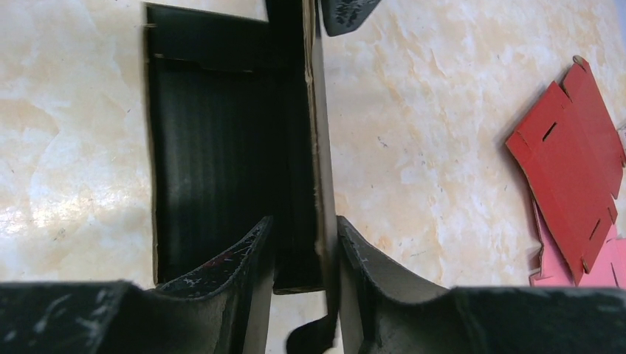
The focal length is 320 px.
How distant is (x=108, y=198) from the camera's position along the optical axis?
155 mm

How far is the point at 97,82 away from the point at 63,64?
1.6 cm

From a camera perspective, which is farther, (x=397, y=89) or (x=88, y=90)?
(x=397, y=89)

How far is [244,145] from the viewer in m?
0.191

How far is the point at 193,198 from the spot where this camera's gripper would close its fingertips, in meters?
0.068

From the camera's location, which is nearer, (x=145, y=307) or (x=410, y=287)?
(x=145, y=307)

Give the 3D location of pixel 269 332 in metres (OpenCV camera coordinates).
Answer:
(-0.025, 0.089, 0.184)

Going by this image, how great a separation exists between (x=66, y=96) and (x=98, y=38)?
34mm

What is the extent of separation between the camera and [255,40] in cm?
19.5

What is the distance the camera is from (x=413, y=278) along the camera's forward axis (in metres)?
0.080

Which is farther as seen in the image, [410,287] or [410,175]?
[410,175]

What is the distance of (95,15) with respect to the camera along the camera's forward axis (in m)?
0.161

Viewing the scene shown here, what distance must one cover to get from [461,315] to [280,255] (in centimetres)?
16.2

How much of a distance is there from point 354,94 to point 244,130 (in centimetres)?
8.6

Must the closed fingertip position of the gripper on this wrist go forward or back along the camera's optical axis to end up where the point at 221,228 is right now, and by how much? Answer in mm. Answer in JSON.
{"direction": "forward", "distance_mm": 31}

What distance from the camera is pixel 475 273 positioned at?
26.6 centimetres

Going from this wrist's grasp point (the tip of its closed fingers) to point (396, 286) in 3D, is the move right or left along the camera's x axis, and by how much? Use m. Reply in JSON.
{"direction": "right", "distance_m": 0.023}

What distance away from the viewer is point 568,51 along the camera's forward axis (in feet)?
1.234

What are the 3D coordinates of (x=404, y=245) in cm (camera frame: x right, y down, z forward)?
(6.7, 4.9, 23.5)

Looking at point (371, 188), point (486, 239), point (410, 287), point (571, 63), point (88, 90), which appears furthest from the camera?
point (571, 63)

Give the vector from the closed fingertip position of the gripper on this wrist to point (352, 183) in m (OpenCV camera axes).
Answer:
(0.031, -0.018, 0.071)

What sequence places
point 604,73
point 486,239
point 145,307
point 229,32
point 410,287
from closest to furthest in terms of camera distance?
point 145,307
point 410,287
point 229,32
point 486,239
point 604,73

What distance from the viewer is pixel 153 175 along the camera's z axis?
166 mm

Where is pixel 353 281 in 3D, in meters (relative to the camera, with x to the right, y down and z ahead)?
(0.011, 0.028, 0.088)

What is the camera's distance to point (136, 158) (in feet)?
0.534

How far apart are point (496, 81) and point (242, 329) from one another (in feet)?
1.076

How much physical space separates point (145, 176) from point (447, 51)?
0.259m
